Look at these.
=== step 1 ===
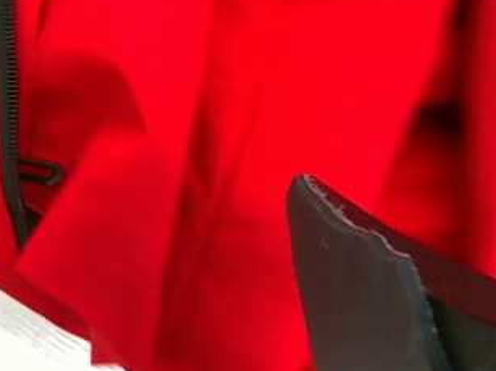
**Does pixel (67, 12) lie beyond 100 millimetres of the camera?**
Yes

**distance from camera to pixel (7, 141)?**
Around 182 millimetres

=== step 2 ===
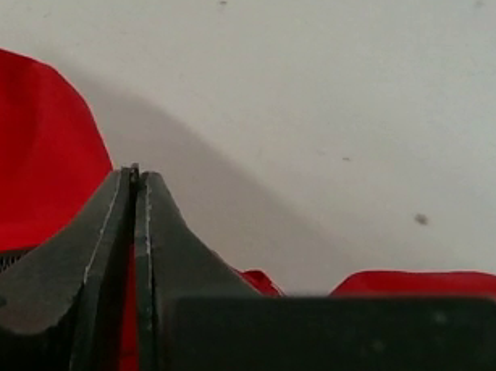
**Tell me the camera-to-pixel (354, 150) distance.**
Around 402 millimetres

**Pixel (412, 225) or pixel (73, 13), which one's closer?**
Pixel (412, 225)

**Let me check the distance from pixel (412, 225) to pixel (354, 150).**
Around 56 millimetres

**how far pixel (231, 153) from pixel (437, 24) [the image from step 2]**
Around 164 millimetres

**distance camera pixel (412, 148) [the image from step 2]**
Around 398 millimetres

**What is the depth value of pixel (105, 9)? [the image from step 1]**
Around 168 millimetres

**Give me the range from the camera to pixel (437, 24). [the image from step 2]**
Around 434 millimetres

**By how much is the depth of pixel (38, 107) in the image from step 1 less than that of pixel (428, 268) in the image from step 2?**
180 millimetres

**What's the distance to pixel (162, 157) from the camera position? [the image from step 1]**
Around 174 millimetres

